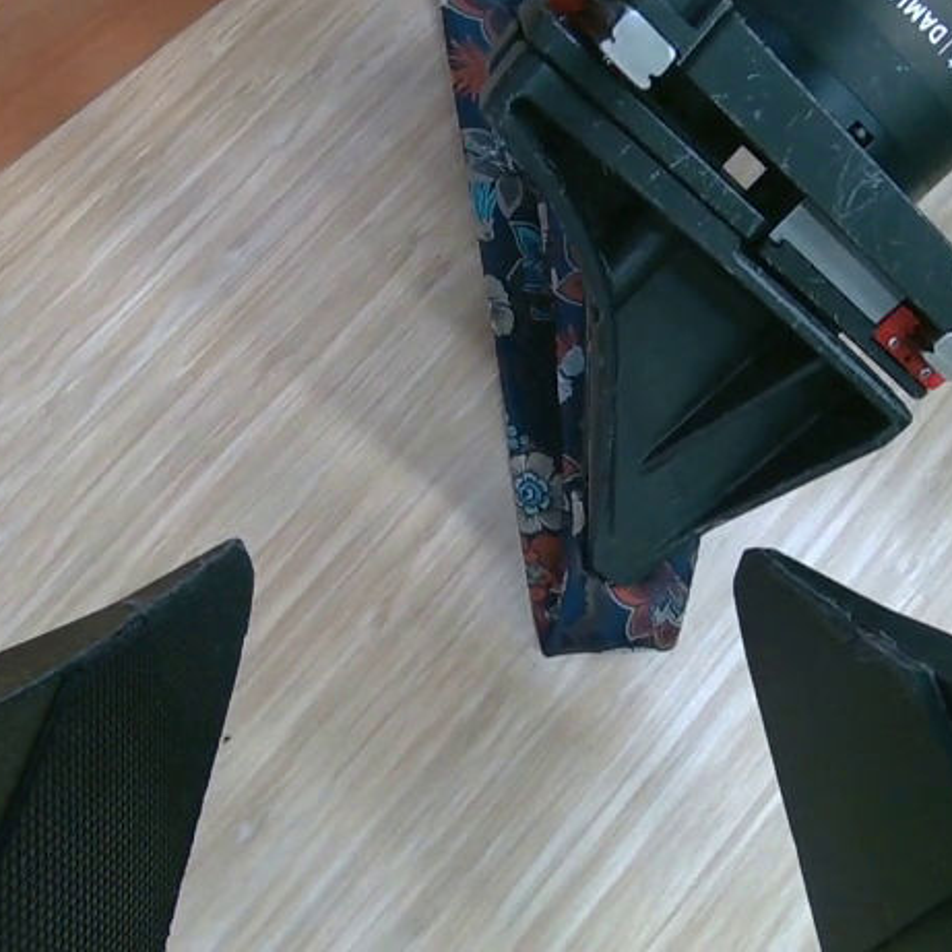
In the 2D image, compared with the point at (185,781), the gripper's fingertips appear higher.
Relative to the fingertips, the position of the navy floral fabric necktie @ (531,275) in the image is higher.
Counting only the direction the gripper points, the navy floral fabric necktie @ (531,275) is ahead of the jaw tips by 12 cm.
